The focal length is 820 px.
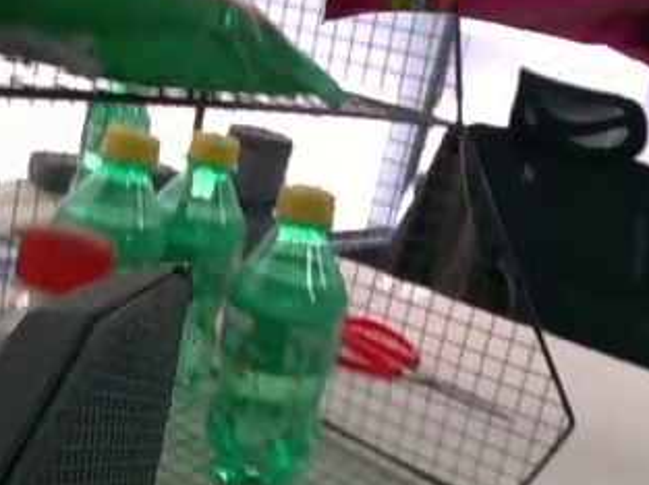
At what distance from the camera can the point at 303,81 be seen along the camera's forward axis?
0.267 meters

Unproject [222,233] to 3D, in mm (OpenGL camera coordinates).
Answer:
(-58, 5, -471)

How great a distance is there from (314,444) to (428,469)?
2.97 inches

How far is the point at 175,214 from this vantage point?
0.464 meters

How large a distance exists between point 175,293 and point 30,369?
31 millimetres

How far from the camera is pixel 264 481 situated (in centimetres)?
42.6

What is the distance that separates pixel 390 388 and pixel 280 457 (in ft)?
0.528

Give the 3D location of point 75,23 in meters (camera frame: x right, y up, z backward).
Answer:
(-0.065, 0.058, -0.217)

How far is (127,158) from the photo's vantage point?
0.422 meters

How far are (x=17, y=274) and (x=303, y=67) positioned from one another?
0.119m

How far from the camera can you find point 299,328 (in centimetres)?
41.4

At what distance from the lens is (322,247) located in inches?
16.49

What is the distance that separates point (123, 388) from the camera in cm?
8.2

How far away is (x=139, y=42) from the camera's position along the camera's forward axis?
0.767ft

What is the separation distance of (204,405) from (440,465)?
0.143m

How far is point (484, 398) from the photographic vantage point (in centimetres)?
59.4

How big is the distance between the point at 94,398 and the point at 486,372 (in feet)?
1.950

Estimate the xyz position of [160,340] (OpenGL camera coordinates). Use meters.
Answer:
(-0.019, -0.011, -0.094)
